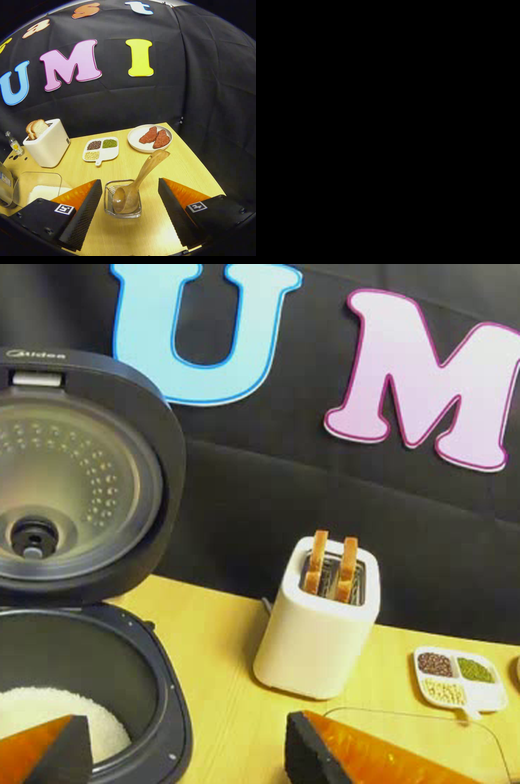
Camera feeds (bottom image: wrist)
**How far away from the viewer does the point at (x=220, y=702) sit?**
19.8 inches

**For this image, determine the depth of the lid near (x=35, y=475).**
12.1 inches

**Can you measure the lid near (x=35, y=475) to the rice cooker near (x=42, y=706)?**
9.9 inches

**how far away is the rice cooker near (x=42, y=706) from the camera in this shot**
14.2 inches

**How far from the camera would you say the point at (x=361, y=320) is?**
26.0 inches

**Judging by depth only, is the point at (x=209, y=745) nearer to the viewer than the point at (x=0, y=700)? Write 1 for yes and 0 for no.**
0

